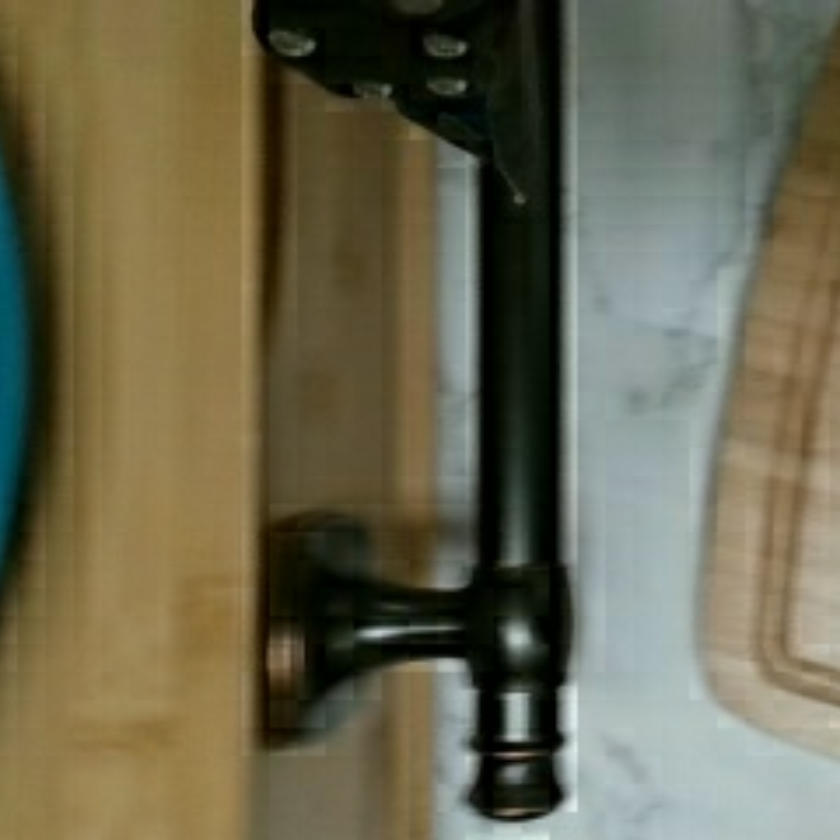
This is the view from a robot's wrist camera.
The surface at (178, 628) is 12.9 cm above the work surface.
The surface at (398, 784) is 2.1 cm above the work surface.
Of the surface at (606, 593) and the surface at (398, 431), the surface at (398, 431) is higher.
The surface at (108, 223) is 12.8 cm above the work surface.
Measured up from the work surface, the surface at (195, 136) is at 12.8 cm.
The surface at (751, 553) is 1.8 cm above the work surface.
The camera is 33.1 cm above the work surface.
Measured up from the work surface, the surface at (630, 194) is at 0.0 cm.
